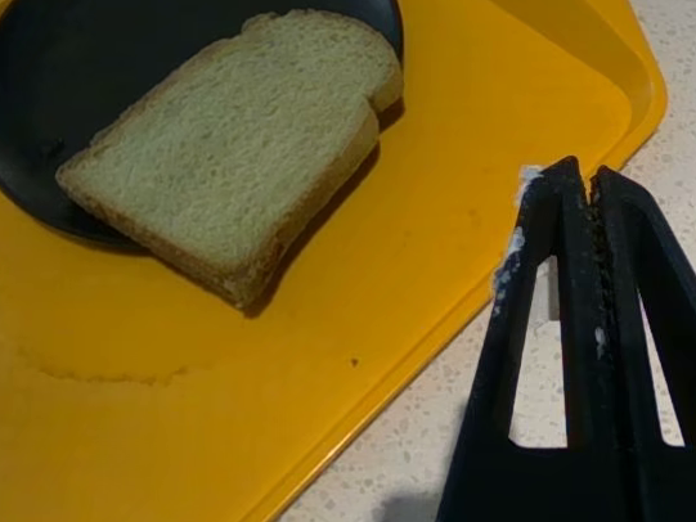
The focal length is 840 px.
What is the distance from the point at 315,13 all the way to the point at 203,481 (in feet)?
0.714

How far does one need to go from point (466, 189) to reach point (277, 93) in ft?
0.310

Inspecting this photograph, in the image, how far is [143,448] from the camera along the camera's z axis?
355 millimetres

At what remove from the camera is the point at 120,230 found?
1.227ft

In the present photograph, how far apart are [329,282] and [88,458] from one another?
0.385ft

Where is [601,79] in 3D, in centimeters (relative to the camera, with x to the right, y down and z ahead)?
(12.5, -9.0, 39.4)

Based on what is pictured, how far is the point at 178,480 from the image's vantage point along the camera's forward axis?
0.346 m

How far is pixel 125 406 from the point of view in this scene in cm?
36.5

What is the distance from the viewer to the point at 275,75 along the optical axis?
15.23 inches

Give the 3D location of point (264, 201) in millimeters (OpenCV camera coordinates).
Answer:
(-32, -25, 352)

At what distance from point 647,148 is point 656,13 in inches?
3.39

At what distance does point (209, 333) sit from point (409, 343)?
0.086 metres

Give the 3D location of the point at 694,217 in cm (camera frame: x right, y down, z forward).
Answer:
(15.4, -1.9, 35.2)

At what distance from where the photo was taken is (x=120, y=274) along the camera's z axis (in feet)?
1.298

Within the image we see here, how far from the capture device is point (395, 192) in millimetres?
385

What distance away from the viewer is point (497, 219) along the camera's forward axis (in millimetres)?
367

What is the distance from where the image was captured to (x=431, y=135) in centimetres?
39.5

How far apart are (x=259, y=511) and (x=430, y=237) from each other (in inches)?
5.22
